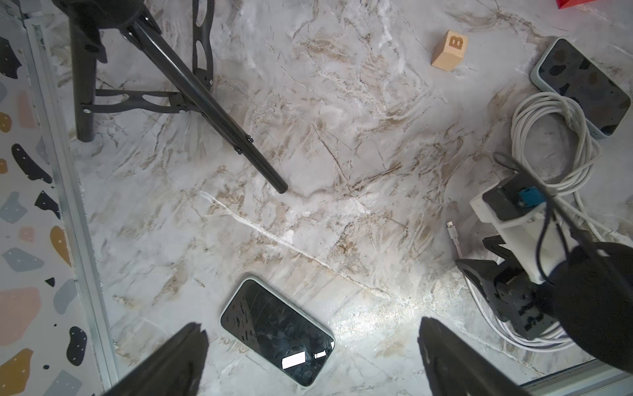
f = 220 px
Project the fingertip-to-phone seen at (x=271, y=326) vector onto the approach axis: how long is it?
around 13.2 centimetres
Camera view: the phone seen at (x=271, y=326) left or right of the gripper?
left
